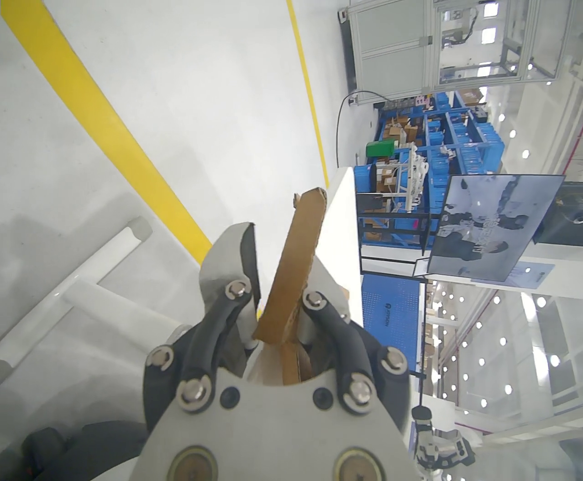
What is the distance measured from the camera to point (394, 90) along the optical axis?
2.54 metres

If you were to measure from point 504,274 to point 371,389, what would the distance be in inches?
131.18

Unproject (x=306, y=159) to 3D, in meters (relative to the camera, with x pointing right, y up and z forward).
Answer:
(0.116, 0.630, 1.713)

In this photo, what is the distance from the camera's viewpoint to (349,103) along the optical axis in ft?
9.13

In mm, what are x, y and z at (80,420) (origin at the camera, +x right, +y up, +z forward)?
(-576, -493, 497)

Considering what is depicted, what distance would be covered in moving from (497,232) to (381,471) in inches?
112.04

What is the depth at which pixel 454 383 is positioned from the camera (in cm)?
544.7

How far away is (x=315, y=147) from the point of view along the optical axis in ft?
6.11

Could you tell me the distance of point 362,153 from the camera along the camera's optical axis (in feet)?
12.40

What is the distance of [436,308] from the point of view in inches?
229.03

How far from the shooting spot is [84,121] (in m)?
0.48

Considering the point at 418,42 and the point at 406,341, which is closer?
the point at 418,42

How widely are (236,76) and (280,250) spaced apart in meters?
0.97

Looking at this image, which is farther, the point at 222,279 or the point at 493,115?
the point at 493,115

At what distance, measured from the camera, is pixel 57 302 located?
45.0 cm

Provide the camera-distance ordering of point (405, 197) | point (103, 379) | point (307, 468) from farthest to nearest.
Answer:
1. point (405, 197)
2. point (103, 379)
3. point (307, 468)

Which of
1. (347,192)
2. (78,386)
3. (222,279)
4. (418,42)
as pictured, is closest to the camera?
(222,279)

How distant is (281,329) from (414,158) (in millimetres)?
3346

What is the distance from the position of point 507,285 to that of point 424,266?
89.9 centimetres

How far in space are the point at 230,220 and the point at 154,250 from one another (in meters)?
0.39

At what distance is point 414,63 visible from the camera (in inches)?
89.10

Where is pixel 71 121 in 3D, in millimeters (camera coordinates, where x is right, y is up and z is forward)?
(-526, 287, 460)

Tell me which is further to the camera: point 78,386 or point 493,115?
point 493,115
